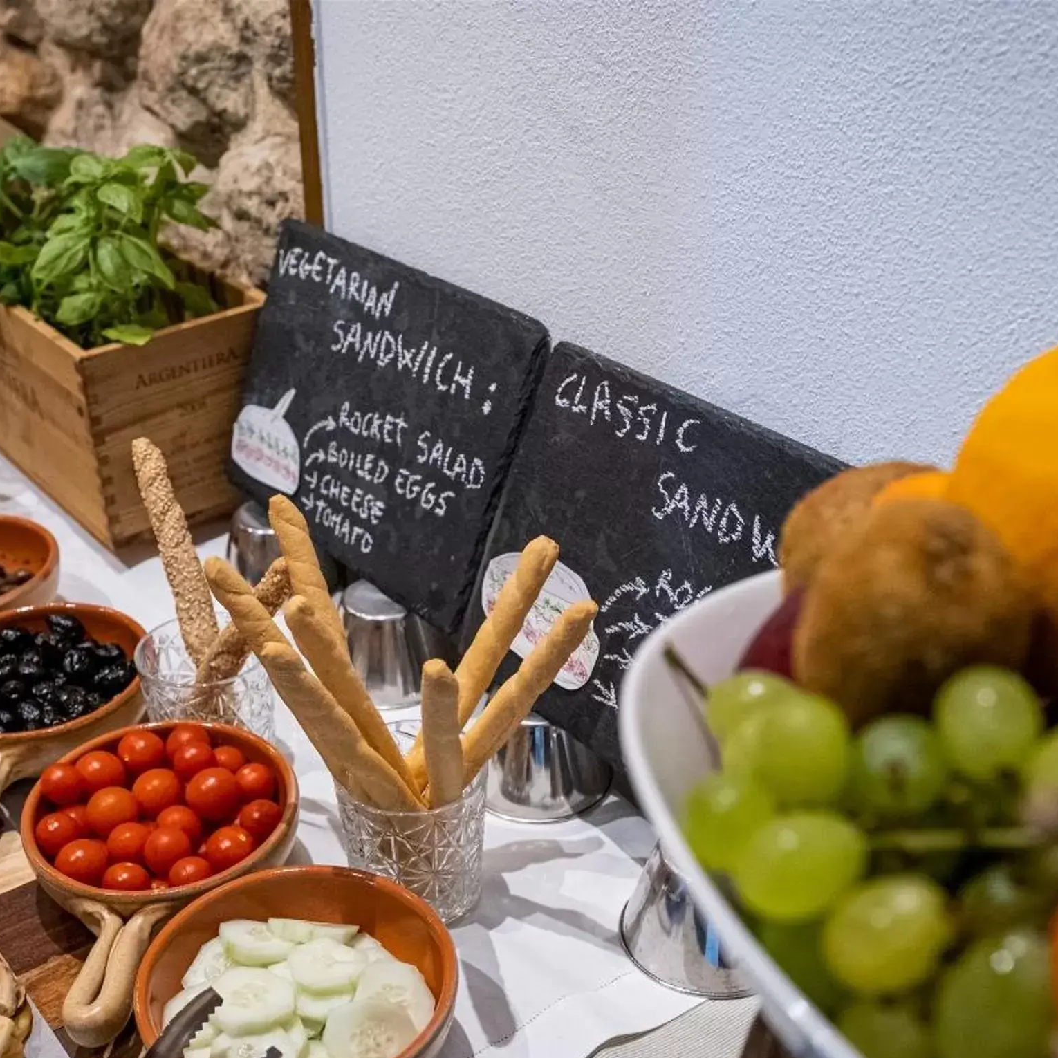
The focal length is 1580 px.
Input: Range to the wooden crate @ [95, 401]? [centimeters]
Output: 94.0
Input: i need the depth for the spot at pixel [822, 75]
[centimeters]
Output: 62.5
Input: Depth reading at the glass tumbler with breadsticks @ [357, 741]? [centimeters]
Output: 65.6
